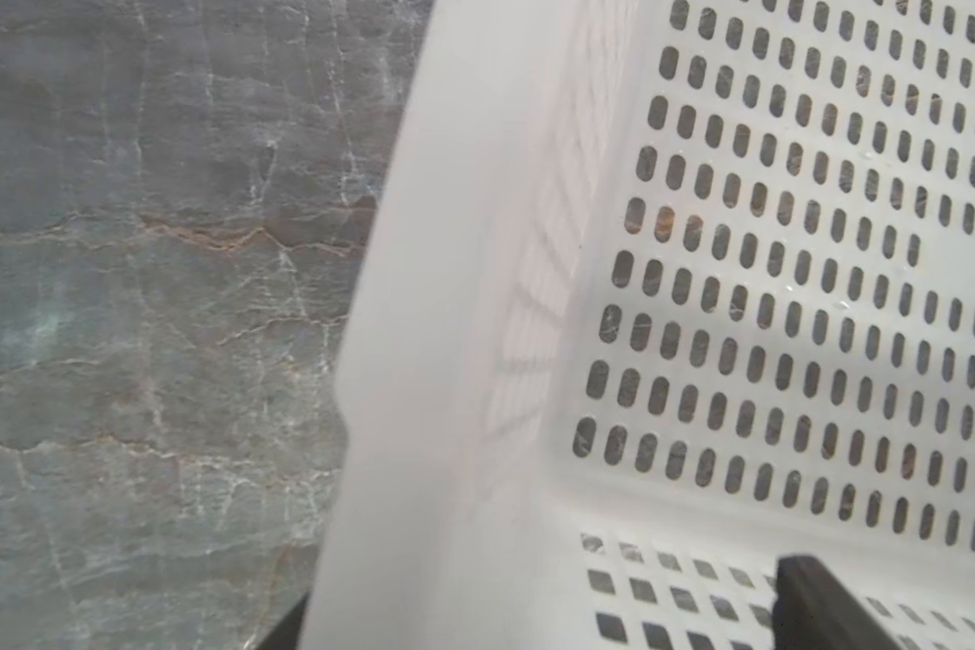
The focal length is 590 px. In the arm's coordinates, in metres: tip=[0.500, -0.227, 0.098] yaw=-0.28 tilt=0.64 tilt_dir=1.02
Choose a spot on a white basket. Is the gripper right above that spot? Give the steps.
White basket: pixel (879, 240)
Where the gripper would land: (512, 483)
Offset right in the picture ≈ 0.112 m
Offset up in the picture ≈ 0.067 m
Picture right, in the arm's axes = (cos(yaw), sin(yaw)) = (cos(-0.28), sin(-0.28)) = (0.961, -0.276)
Picture up, in the arm's axes = (-sin(yaw), cos(yaw)) = (0.276, 0.961)
Move = offset right × picture right + offset up × picture up = 0.112 × (0.961, -0.276) + 0.067 × (0.276, 0.961) = (0.126, 0.033) m
Target = tip + move = (0.500, -0.227) + (0.126, 0.033) = (0.626, -0.194) m
Length of the move = √(0.126² + 0.033²) = 0.130 m
Lined up (within 0.02 m)? 0.130 ≥ 0.02, so no
